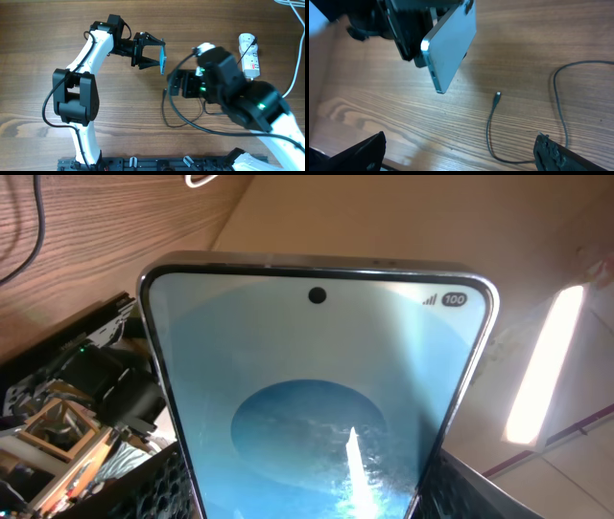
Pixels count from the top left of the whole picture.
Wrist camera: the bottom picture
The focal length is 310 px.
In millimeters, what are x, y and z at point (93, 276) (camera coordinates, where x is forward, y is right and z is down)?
(397, -277, -94)

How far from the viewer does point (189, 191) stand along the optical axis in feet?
1.58

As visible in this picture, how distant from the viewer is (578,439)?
2.03 metres

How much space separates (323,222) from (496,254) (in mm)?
442

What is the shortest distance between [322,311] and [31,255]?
1.079ft

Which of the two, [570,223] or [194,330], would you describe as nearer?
[194,330]

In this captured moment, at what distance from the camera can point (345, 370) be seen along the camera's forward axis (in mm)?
72

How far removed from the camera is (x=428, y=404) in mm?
76

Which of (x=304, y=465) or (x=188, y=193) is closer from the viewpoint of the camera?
(x=304, y=465)

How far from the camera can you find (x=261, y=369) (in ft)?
0.23

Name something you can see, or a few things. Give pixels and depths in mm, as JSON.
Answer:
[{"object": "phone", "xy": [316, 406], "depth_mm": 77}]

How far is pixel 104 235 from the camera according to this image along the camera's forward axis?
36.1 cm

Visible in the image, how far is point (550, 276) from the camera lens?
0.79m

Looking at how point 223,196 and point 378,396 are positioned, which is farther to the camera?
point 223,196

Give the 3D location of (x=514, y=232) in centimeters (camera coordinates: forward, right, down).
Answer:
(74.4, 50.0, -28.0)

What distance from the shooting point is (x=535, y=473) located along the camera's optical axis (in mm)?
2089

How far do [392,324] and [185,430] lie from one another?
5.9cm

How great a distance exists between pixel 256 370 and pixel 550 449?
2.72 metres
